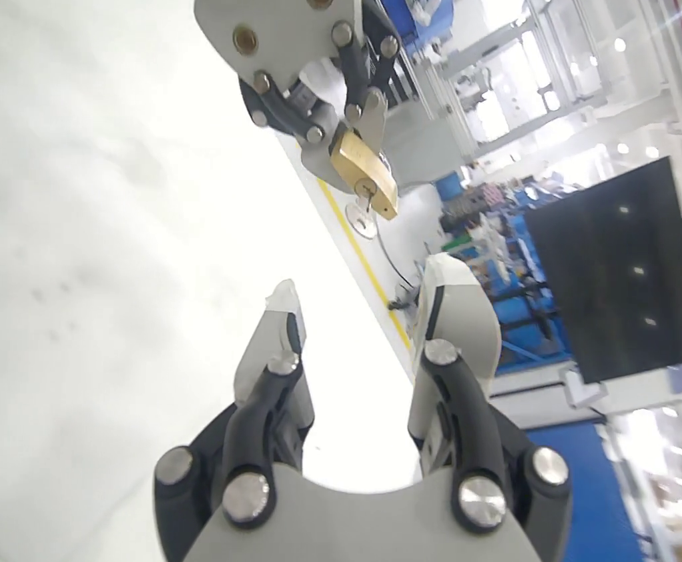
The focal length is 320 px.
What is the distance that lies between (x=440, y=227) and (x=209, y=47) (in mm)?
4503

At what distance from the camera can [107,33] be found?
31.8 cm

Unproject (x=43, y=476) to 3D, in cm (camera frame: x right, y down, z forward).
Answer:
(-18.4, 12.0, 18.6)

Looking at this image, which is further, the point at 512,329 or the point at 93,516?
the point at 512,329

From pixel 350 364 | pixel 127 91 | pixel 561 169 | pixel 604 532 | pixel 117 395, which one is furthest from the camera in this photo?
pixel 561 169

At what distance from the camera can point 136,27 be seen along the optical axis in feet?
1.16

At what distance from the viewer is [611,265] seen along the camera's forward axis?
1699mm

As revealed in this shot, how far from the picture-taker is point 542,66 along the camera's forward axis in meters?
2.15

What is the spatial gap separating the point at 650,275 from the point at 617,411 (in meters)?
1.38

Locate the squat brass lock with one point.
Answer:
(366, 172)

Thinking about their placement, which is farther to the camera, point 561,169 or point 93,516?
point 561,169

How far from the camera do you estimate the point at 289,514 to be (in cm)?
6.1

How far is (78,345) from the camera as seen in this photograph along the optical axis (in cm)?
22.4

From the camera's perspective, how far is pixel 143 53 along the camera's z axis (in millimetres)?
350

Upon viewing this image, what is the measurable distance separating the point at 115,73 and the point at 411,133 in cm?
273.7

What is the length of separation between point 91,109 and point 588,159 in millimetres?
5462

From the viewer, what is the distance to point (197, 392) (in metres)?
0.29

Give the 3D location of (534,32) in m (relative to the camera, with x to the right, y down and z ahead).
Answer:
(1.336, -1.716, 2.042)
